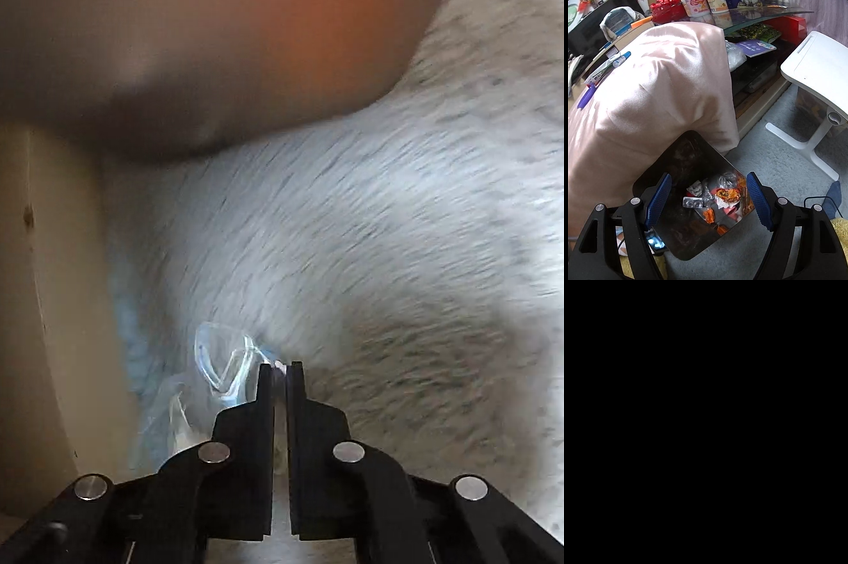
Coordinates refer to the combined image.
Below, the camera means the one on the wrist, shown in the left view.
i need the depth for pixel column 479, row 8
a: 5.9 centimeters
b: 11.1 centimeters
c: 38.8 centimeters
d: 20.7 centimeters
b
What's the range from the camera to pixel column 439, row 469?
a: 11.6 centimeters
b: 7.4 centimeters
a
Depth of pixel column 528, row 349 from the viewer?
a: 22.5 centimeters
b: 11.0 centimeters
b
What's the distance from my viewpoint to pixel column 517, row 311?
a: 43.0 centimeters
b: 27.4 centimeters
c: 17.5 centimeters
d: 11.1 centimeters
d
distance camera pixel column 423, row 405
a: 6.5 centimeters
b: 11.7 centimeters
b
Checking: how far is pixel column 177, row 500 from my camera right now?
a: 6.2 centimeters
b: 9.8 centimeters
a
